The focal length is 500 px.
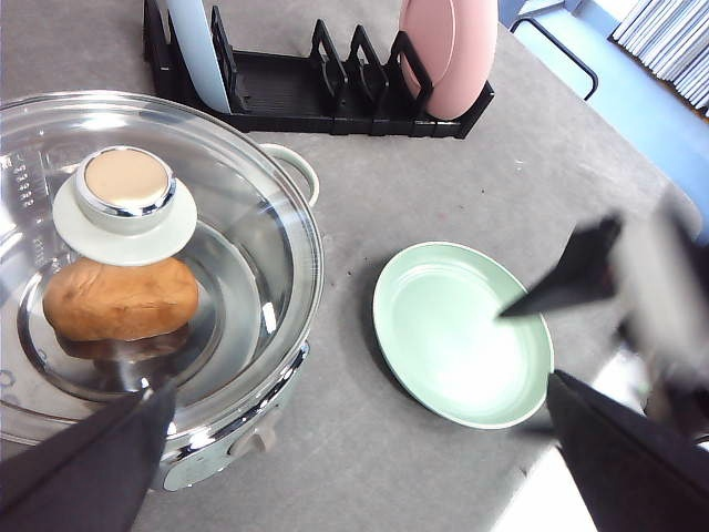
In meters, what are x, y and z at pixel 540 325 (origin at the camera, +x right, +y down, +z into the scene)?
(0.188, 0.066, 0.555)

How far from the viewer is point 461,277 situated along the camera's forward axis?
1.879 feet

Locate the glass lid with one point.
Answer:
[222,222]

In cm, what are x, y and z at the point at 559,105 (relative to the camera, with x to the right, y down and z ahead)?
(32.8, -27.3, 86.7)

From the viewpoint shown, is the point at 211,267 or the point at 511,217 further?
the point at 511,217

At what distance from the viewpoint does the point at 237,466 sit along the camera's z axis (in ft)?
1.27

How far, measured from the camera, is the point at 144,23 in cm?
55.5

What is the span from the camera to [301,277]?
0.34m

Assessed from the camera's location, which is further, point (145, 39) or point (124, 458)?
point (145, 39)

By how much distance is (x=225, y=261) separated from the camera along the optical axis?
1.401ft

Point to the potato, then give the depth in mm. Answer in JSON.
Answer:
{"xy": [120, 298], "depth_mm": 322}

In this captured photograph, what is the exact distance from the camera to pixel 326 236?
53.6cm

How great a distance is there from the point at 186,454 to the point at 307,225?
168mm

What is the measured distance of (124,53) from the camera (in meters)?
0.57

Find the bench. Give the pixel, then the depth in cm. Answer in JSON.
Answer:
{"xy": [421, 176], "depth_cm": 64.2}

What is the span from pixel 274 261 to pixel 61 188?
0.16 meters

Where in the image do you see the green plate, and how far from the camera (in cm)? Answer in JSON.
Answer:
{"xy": [460, 333], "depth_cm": 53.0}

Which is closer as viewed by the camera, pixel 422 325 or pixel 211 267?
pixel 211 267

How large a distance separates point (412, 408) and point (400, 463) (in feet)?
0.17

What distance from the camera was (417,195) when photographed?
0.62 meters

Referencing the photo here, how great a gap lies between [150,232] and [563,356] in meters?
0.46
